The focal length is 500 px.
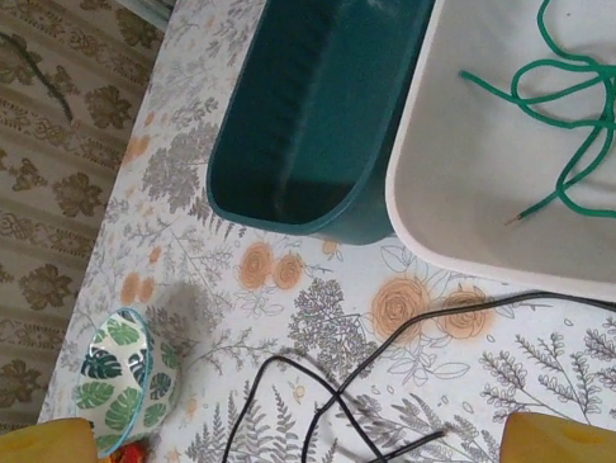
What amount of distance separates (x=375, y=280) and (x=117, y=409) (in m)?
0.284

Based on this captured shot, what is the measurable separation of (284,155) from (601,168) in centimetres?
23.2

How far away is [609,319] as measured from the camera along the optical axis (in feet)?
0.721

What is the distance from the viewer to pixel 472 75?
27.5cm

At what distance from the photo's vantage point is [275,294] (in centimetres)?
37.7

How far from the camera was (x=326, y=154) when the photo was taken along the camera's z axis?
1.255 ft

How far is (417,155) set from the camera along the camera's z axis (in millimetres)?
254

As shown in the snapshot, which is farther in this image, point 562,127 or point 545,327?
point 562,127

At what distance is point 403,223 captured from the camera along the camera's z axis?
232 millimetres

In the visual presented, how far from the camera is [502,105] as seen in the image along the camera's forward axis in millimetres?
286

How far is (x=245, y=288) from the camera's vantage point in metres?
0.404

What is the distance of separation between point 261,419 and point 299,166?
0.636 ft

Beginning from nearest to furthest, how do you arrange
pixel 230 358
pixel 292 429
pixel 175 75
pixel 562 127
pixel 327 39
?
pixel 562 127, pixel 292 429, pixel 230 358, pixel 327 39, pixel 175 75

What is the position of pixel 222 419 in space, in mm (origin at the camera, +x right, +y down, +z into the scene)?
(-66, 145, 374)

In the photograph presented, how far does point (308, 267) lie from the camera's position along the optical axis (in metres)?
0.361

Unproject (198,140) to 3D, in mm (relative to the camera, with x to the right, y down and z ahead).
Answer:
(-120, -99, 541)

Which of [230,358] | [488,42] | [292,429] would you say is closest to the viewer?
[488,42]

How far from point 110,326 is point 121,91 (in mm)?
450

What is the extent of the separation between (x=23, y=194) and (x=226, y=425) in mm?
490

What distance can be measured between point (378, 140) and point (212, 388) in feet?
0.814

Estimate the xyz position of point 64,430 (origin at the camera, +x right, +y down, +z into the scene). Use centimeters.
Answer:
(-4.2, 3.4, 8.1)

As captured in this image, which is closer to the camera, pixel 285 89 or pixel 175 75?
pixel 285 89

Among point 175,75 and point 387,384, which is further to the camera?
point 175,75
